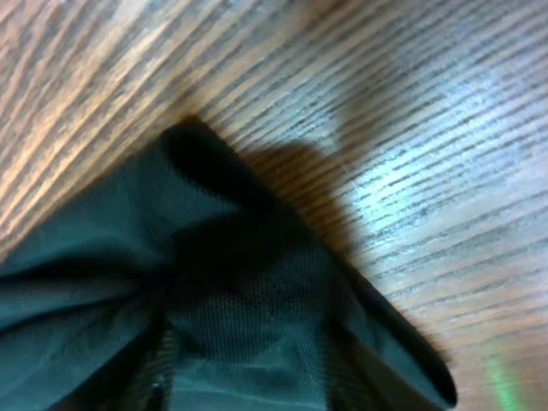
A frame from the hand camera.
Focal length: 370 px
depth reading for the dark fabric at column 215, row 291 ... 10 cm.
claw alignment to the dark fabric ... Left: 1 cm / up: 1 cm.
